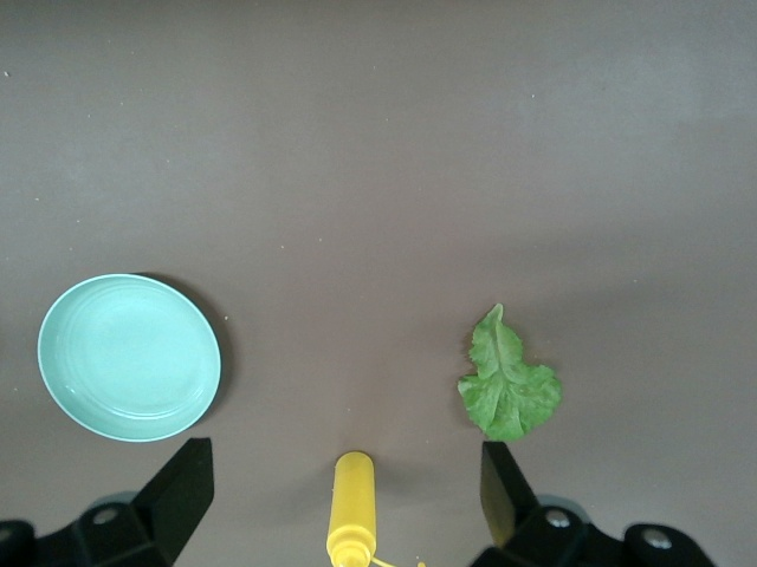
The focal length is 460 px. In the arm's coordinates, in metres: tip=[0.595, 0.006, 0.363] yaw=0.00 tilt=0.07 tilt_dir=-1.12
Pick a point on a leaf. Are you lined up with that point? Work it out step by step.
Leaf: at (511, 396)
Where the gripper would land: (359, 282)
Gap right in the image ≈ 0.179 m
Gap up in the image ≈ -0.143 m
Image right, in the arm's axes = (cos(yaw), sin(yaw)) = (cos(0.00), sin(0.00)) = (1.000, 0.000)
Image up, in the arm's axes = (-sin(yaw), cos(yaw)) = (0.000, 1.000)
Move = gap right × image right + gap up × image up = 0.179 × (1.000, 0.000) + (-0.143) × (0.000, 1.000) = (0.179, -0.143) m
New position = tip + move = (0.595, 0.006) + (0.179, -0.143) = (0.774, -0.137) m
Length of the move = √(0.179² + (-0.143)²) = 0.229 m
Lined up (within 0.02 m)? 0.229 ≥ 0.02, so no
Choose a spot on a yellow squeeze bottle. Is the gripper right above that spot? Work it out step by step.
Yellow squeeze bottle: at (350, 542)
Where the gripper would land: (359, 282)
Gap right in the image ≈ -0.013 m
Gap up in the image ≈ -0.223 m
Image right, in the arm's axes = (cos(yaw), sin(yaw)) = (cos(0.00), sin(0.00)) = (1.000, 0.000)
Image up, in the arm's axes = (-sin(yaw), cos(yaw)) = (0.000, 1.000)
Move = gap right × image right + gap up × image up = -0.013 × (1.000, 0.000) + (-0.223) × (0.000, 1.000) = (-0.013, -0.223) m
New position = tip + move = (0.595, 0.006) + (-0.013, -0.223) = (0.582, -0.217) m
Length of the move = √((-0.013)² + (-0.223)²) = 0.223 m
Lined up (within 0.02 m)? 0.223 ≥ 0.02, so no
